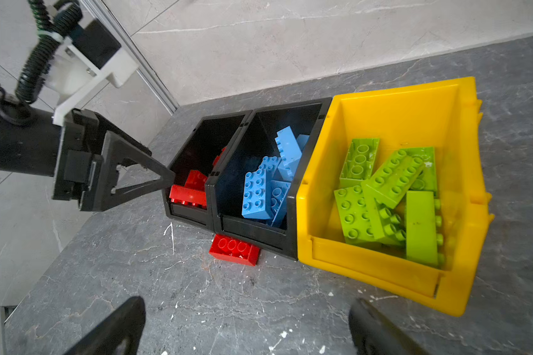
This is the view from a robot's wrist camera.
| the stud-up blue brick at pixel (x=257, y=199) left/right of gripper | Right. |
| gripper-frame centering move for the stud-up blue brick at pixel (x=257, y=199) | Right by 14 mm, down by 42 mm. |
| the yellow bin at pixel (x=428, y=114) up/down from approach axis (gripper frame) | Up by 52 mm. |
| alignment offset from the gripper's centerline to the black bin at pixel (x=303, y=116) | Right by 77 mm, up by 40 mm. |
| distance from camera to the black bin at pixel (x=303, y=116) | 279 mm. |
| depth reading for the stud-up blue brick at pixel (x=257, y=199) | 258 mm. |
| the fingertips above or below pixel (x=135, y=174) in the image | Below. |
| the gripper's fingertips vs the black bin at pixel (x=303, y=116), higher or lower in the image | Lower. |
